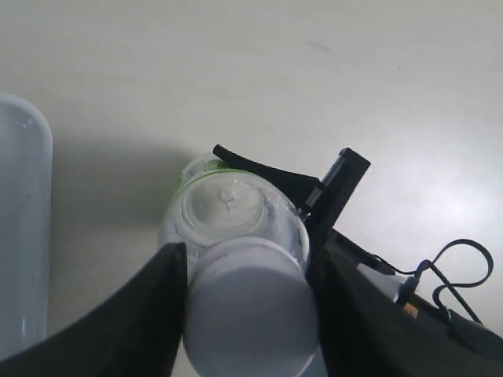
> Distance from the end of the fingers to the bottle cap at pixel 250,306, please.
approximately 2.6 cm
